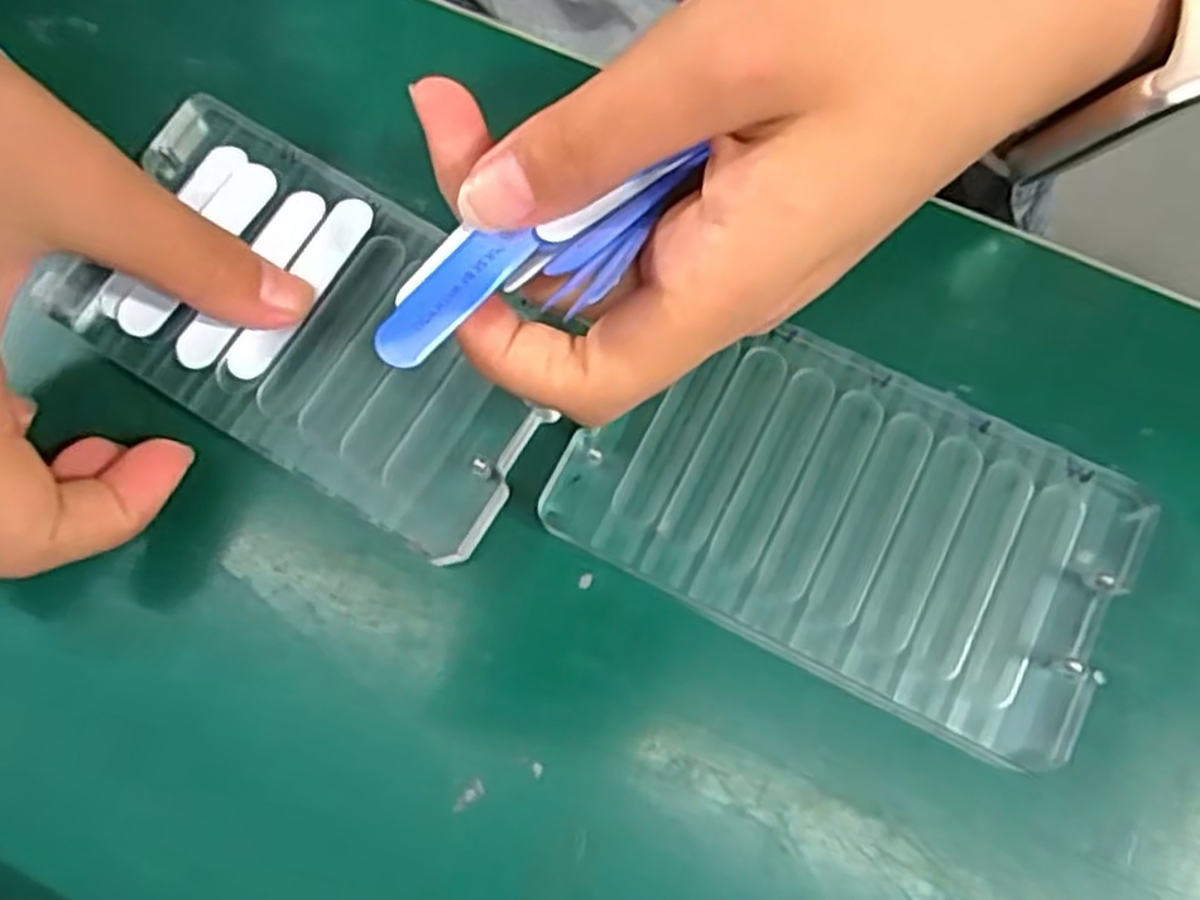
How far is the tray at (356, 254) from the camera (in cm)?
21.5
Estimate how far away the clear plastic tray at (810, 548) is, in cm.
20.4
